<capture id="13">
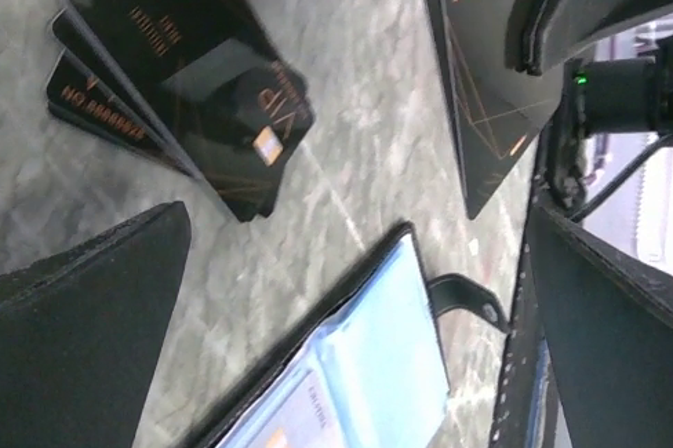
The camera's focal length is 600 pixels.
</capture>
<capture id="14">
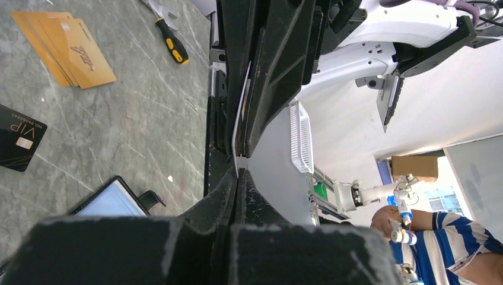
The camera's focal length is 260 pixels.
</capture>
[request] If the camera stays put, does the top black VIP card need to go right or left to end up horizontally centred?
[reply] Right.
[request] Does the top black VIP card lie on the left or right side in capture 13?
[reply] Left.
